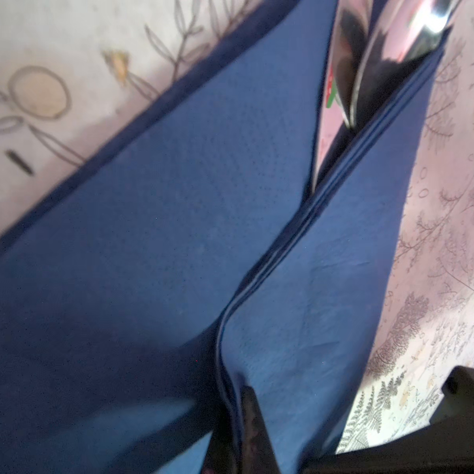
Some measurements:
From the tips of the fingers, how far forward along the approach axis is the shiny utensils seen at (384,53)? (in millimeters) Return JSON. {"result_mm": 37}
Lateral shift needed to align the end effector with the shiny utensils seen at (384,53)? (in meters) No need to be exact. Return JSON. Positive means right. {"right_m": 0.05}
